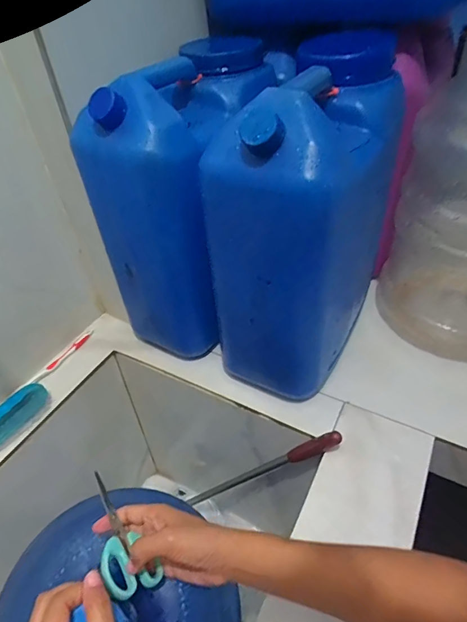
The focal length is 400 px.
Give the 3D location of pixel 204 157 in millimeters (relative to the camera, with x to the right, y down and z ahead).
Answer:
(-31, -162, 425)

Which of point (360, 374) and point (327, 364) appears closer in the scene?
point (327, 364)

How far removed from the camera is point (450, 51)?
2.316 ft

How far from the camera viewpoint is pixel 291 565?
1.161ft

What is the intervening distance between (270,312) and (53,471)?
0.75 metres

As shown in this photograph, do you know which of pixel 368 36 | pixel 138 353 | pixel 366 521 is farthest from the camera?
pixel 138 353

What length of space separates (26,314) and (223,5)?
0.57 m

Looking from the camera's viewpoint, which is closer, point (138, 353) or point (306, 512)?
point (306, 512)

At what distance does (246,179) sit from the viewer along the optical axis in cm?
40.4

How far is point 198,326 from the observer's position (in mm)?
651

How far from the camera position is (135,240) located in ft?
1.77

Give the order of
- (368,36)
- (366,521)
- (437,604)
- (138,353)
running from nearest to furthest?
1. (437,604)
2. (368,36)
3. (366,521)
4. (138,353)

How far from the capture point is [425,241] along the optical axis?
582mm

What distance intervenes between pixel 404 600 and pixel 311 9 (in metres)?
0.76

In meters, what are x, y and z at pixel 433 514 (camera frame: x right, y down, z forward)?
(0.336, 0.342, 0.673)

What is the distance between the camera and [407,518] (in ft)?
1.69

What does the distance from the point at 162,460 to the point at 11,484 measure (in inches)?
13.21

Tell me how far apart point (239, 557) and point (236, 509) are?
0.57m

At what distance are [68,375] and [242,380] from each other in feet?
0.99

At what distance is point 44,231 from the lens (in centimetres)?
62.3

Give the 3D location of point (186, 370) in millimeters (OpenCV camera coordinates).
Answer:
(-83, 105, 712)

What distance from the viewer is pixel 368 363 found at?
716 mm
